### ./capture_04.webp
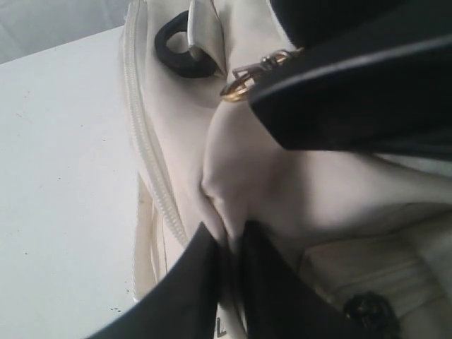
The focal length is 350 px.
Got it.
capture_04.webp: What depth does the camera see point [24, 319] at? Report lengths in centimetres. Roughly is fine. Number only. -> 29
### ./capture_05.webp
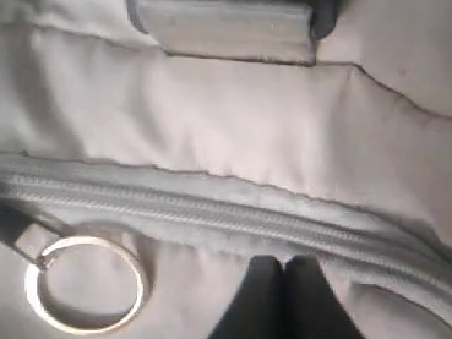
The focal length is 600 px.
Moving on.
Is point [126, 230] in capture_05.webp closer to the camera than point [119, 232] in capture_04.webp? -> yep
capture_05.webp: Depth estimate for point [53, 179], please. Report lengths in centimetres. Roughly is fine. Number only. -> 15
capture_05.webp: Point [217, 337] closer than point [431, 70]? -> yep
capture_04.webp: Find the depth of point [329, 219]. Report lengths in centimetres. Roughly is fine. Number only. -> 11
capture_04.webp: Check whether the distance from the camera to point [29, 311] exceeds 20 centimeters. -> yep
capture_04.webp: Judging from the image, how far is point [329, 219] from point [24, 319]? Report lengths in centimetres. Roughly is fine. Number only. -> 30
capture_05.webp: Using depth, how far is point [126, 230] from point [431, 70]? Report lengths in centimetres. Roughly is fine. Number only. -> 8
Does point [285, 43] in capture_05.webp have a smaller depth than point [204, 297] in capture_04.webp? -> nope
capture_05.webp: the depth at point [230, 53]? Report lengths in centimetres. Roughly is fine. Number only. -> 14
